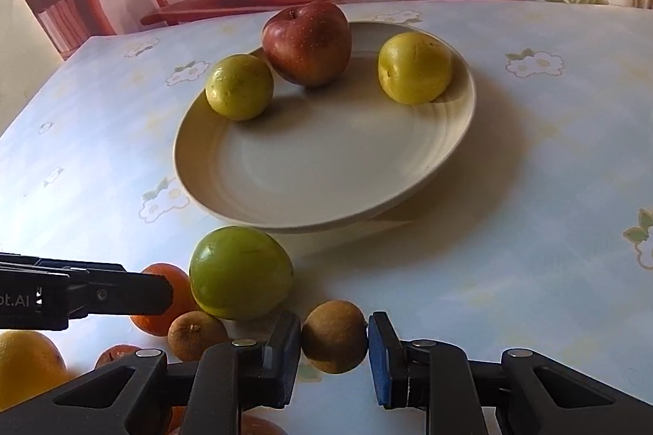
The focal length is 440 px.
Question: Suppose the yellow fruit at (x=415, y=64) slid a tiny bit right within the picture. Would its on-screen distance from the apple grow?
Answer: yes

Question: If a gradient fades the image to black at its bottom edge, which of the apple or the green fruit at (x=241, y=272) would be dimmed more?
Answer: the green fruit

Question: To get the green fruit at (x=241, y=272) sliding away from the yellow fruit at (x=415, y=64), which side of it do I hit, right or left, camera view?
Answer: right

